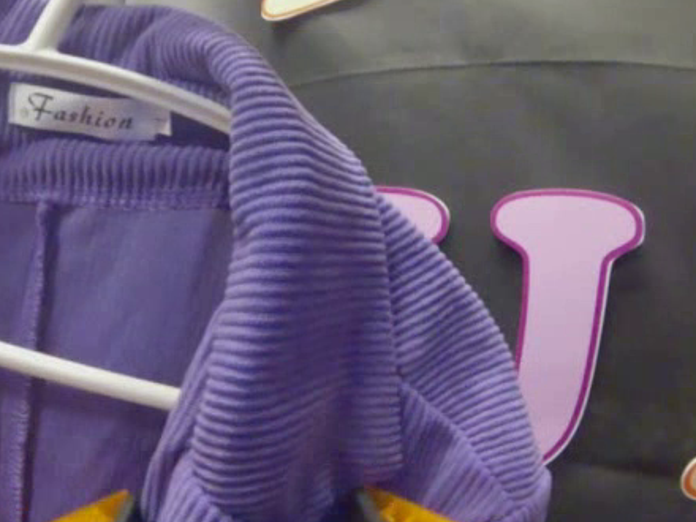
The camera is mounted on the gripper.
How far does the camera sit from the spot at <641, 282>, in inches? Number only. 14.0
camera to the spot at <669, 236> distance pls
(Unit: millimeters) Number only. 343
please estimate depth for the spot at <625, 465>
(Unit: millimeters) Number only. 348
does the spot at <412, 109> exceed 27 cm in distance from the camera Yes
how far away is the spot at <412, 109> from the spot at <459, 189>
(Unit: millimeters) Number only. 98
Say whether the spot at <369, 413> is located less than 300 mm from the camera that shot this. Yes
